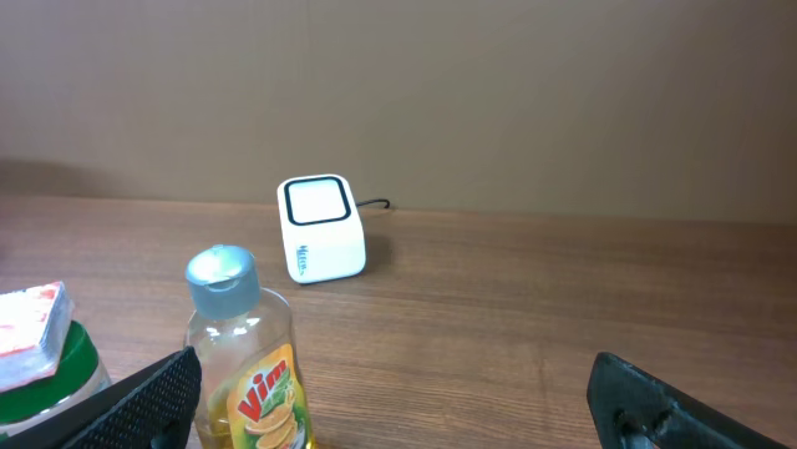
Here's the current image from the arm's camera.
<question>Which way is the white barcode scanner @ 319,217 from the gripper, left or right?</question>
<answer>Left.</answer>
